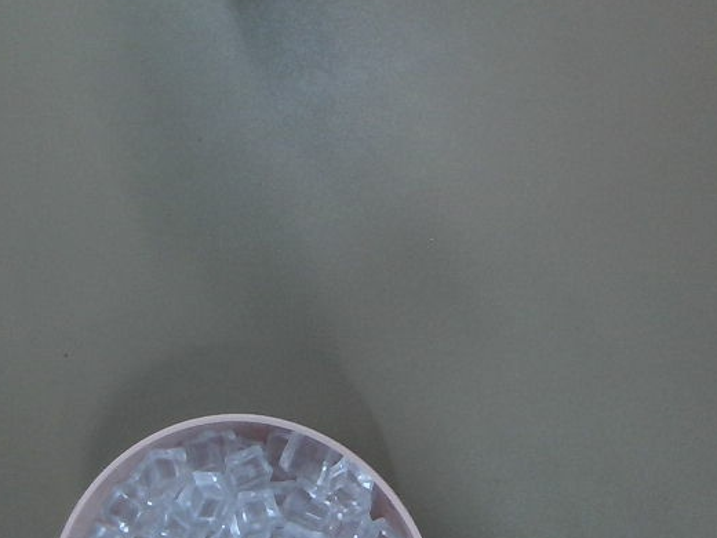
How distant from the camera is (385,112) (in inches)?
16.70

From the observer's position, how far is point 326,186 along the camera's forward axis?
0.42m

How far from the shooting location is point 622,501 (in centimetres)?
38.4

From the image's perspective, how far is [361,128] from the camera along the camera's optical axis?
16.71 inches

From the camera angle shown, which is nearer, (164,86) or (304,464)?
(304,464)

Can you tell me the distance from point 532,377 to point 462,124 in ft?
0.55

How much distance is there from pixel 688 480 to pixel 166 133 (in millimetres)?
399

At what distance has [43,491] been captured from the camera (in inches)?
16.44

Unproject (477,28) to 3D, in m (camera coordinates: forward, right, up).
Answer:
(0.425, 0.078, 0.158)

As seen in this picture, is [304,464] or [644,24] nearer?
[304,464]

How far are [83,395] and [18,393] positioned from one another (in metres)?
0.05

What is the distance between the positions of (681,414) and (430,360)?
0.500ft

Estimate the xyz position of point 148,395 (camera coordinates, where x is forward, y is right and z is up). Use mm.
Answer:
(418, -140, -84)

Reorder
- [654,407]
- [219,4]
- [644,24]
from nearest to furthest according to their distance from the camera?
[654,407] < [644,24] < [219,4]

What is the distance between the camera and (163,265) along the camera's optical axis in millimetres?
427

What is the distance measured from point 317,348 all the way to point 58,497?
201 mm

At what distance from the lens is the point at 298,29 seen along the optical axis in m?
0.44

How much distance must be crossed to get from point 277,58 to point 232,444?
25.7 cm

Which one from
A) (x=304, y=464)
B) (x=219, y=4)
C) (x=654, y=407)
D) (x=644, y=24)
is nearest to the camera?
(x=304, y=464)

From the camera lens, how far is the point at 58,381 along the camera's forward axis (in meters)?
0.42

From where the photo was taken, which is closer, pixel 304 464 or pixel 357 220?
pixel 304 464

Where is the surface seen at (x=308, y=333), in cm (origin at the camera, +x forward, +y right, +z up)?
(41.3, -3.3, -4.2)

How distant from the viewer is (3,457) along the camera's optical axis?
1.387ft
